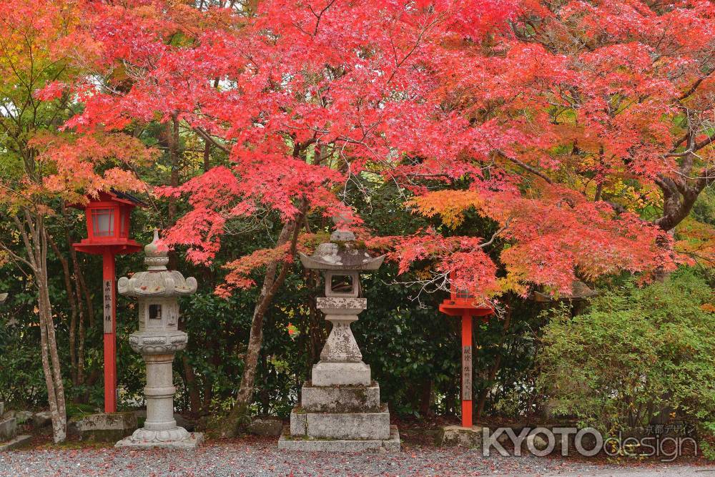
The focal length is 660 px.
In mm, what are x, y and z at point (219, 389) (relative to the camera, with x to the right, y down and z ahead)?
(-1810, 1984, 8680)

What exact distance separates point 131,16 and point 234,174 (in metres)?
2.16

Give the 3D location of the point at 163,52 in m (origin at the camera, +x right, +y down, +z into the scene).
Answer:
(-2.09, -2.00, 7.11)

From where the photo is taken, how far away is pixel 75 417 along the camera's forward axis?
26.8ft

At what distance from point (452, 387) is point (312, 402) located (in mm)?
2418

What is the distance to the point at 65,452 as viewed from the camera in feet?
23.2

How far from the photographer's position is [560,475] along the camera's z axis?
20.2ft

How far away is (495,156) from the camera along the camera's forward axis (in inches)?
308

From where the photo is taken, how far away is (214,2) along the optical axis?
9758mm

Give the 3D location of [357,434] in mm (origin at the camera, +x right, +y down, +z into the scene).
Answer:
(-4, 2118, 7137)

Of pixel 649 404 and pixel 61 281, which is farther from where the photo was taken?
pixel 61 281

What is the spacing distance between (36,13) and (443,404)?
6.79m

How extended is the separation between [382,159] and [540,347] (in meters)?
3.18

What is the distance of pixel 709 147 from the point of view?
7.82 meters

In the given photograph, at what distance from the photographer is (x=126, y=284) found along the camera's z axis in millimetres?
7273

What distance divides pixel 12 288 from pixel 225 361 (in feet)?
9.73

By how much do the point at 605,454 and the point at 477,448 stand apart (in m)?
1.34

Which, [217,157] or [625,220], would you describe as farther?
[217,157]

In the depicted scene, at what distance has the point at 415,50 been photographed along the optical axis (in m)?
7.04

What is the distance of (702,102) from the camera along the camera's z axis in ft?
24.3

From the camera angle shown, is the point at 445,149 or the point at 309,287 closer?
the point at 445,149
